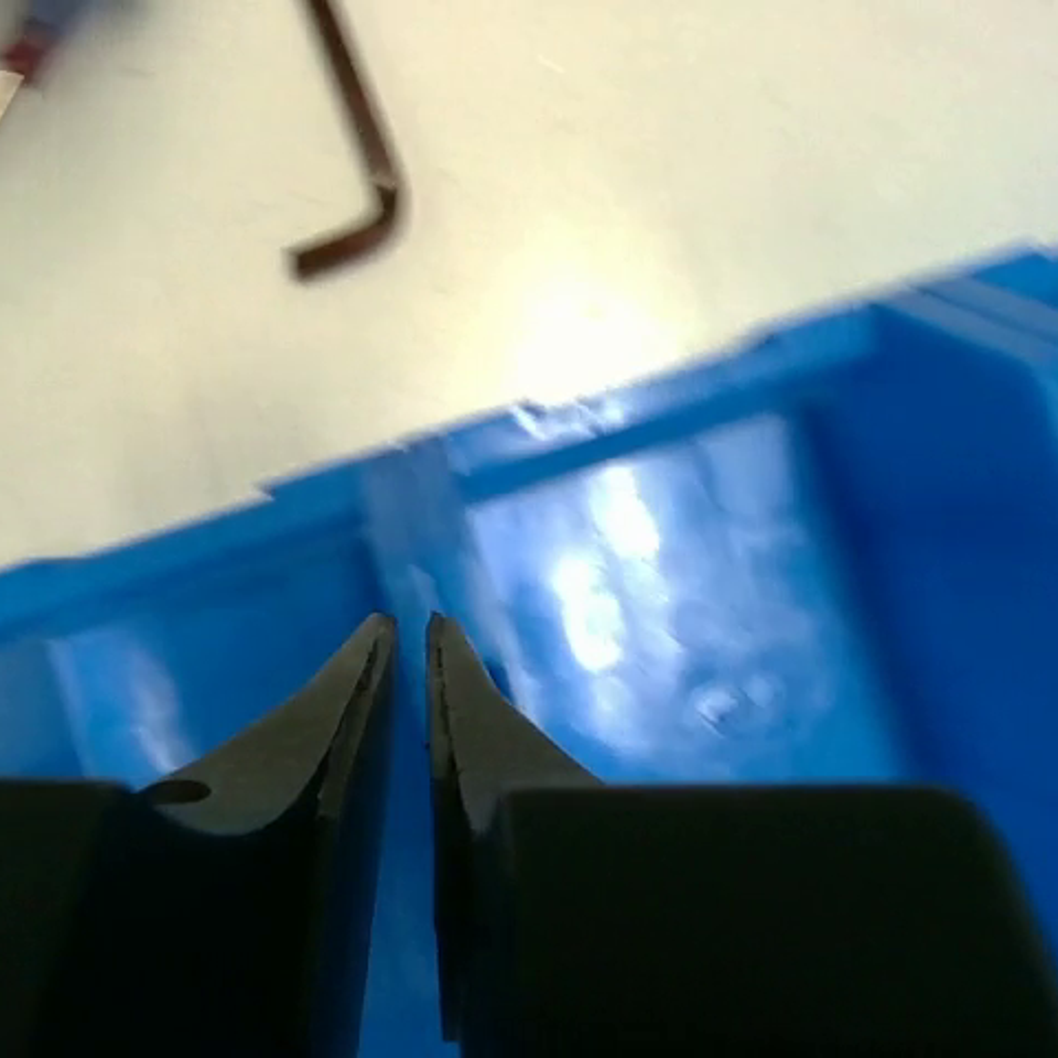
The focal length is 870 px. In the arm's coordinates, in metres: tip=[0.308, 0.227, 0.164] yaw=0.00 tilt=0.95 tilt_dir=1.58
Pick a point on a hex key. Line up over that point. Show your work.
Hex key: at (338, 247)
Where the gripper would land: (423, 629)
Offset right in the picture ≈ -0.036 m
Offset up in the picture ≈ 0.127 m
Picture right, in the arm's axes = (cos(yaw), sin(yaw)) = (cos(0.00), sin(0.00)) = (1.000, 0.000)
Picture up, in the arm's axes = (-sin(yaw), cos(yaw)) = (0.000, 1.000)
Move = offset right × picture right + offset up × picture up = -0.036 × (1.000, 0.000) + 0.127 × (0.000, 1.000) = (-0.036, 0.127) m
Goal = tip + move = (0.308, 0.227) + (-0.036, 0.127) = (0.272, 0.354) m
Distance to move = √((-0.036)² + 0.127²) = 0.132 m
Lined up already (within 0.02 m)? 0.132 ≥ 0.02, so no
